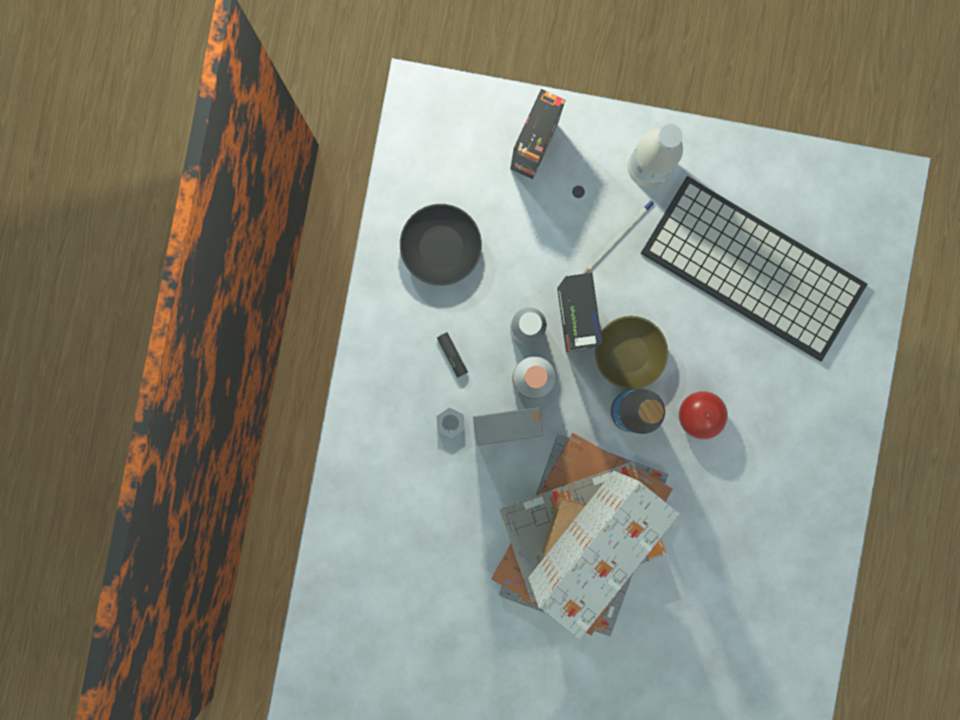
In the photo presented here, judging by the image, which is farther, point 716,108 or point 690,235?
point 716,108

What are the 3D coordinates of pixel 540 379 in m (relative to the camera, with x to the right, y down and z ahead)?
(0.081, 0.026, 1.895)

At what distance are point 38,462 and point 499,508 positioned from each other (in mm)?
1343

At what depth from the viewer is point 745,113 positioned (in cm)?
298.7

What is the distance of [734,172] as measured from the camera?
2045mm

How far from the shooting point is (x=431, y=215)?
202.3 centimetres

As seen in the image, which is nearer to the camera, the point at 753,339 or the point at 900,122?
the point at 753,339

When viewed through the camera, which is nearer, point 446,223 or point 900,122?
point 446,223

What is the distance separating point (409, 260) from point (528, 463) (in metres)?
0.335

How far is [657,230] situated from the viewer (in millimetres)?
2027

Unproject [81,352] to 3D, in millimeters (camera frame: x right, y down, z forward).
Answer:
(-830, -16, 2959)

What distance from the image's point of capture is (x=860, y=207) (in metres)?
2.044

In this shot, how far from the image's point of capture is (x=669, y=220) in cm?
202.5

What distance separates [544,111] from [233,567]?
1.377 m

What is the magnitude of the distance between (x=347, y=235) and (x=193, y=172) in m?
1.094

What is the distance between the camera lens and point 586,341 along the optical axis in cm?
185.0

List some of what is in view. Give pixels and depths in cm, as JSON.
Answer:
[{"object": "box", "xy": [508, 426], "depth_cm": 184.7}]

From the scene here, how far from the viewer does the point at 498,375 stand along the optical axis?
2032 millimetres
